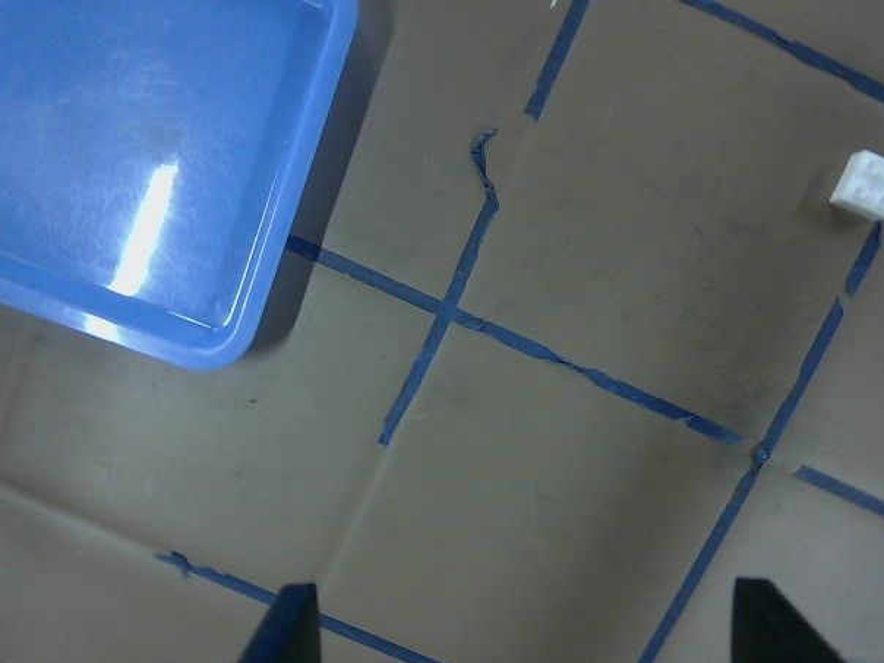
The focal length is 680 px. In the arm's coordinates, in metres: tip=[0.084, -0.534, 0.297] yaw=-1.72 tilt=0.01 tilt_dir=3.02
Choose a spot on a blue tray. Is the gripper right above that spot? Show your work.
Blue tray: pixel (161, 120)
Spot straight below the gripper: (491, 393)
Offset right in the image ≈ -0.207 m
Offset up in the image ≈ 0.180 m
Image right, in the arm's axes = (cos(yaw), sin(yaw)) = (cos(-1.72), sin(-1.72)) = (-0.149, -0.989)
Image up, in the arm's axes = (-sin(yaw), cos(yaw)) = (0.989, -0.149)
Move = offset right × image right + offset up × image up = -0.207 × (-0.149, -0.989) + 0.180 × (0.989, -0.149) = (0.209, 0.178) m
Target = tip + move = (0.084, -0.534) + (0.209, 0.178) = (0.293, -0.356) m
Distance to move = √(0.209² + 0.178²) = 0.275 m
Lined up (within 0.02 m)? 0.275 ≥ 0.02, so no
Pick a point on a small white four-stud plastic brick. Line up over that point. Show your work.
Small white four-stud plastic brick: pixel (873, 182)
Spot straight below the gripper: (491, 393)
Offset right in the image ≈ 0.236 m
Offset up in the image ≈ 0.132 m
Image right, in the arm's axes = (cos(yaw), sin(yaw)) = (cos(-1.72), sin(-1.72)) = (-0.149, -0.989)
Image up, in the arm's axes = (-sin(yaw), cos(yaw)) = (0.989, -0.149)
Move = offset right × image right + offset up × image up = 0.236 × (-0.149, -0.989) + 0.132 × (0.989, -0.149) = (0.095, -0.253) m
Target = tip + move = (0.084, -0.534) + (0.095, -0.253) = (0.179, -0.787) m
Distance to move = √(0.095² + (-0.253)²) = 0.270 m
Lined up to begin with (within 0.02 m)? 0.270 ≥ 0.02, so no
